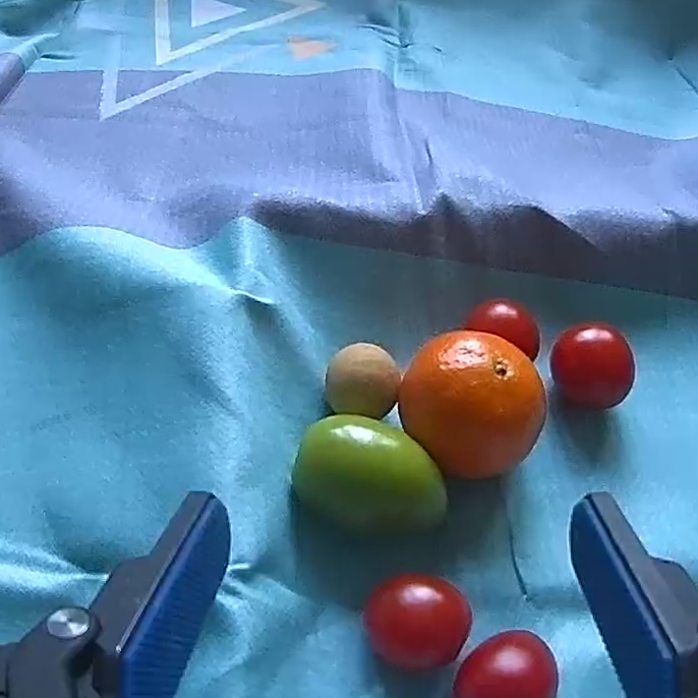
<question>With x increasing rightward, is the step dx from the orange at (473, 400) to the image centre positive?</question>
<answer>No</answer>
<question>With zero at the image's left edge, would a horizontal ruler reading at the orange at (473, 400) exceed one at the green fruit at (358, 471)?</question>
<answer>Yes</answer>
